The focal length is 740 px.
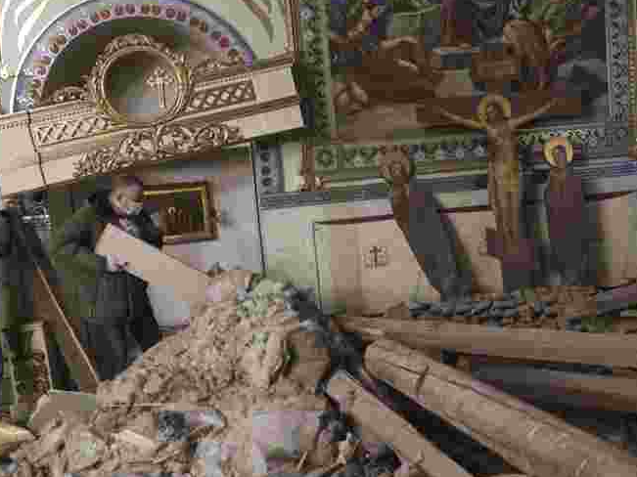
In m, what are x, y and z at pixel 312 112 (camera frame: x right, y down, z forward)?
(-0.05, -1.24, 7.24)

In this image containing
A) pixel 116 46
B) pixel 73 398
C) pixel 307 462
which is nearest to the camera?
pixel 307 462

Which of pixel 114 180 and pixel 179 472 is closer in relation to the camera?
pixel 179 472

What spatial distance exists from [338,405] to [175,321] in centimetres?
367

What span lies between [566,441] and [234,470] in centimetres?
170

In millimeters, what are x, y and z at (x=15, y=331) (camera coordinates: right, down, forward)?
(-2671, 821, 6798)

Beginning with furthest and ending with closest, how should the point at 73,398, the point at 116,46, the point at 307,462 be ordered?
the point at 116,46 → the point at 73,398 → the point at 307,462

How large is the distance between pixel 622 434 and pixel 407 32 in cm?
449

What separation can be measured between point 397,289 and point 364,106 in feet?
6.15

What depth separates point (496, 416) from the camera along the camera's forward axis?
3.29 metres

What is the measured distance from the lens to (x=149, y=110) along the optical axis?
7.31 metres

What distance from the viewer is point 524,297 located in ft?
22.9

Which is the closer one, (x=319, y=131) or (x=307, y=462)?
(x=307, y=462)

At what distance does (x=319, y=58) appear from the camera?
23.5 feet

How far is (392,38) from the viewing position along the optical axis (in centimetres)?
722

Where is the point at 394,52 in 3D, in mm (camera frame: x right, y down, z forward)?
(759, -1852, 7230)

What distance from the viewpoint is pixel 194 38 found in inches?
281

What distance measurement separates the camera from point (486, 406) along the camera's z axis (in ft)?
11.1

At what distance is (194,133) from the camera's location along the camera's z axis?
6.73m

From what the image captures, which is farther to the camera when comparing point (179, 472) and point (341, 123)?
point (341, 123)

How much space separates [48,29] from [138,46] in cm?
95

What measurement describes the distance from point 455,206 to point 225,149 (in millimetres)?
2349

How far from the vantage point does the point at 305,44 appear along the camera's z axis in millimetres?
7147
